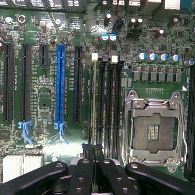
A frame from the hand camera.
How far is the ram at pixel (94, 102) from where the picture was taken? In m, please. 0.194 m.
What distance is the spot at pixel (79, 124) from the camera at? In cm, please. I'd say 19.6 cm.
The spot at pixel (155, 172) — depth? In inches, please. It's about 3.7 in away.
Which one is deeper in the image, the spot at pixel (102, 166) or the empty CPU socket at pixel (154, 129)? The empty CPU socket at pixel (154, 129) lies farther out.
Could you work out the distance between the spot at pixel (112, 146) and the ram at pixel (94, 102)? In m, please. Looks like 0.059 m.
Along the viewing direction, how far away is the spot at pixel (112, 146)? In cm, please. Roughly 19.9 cm.
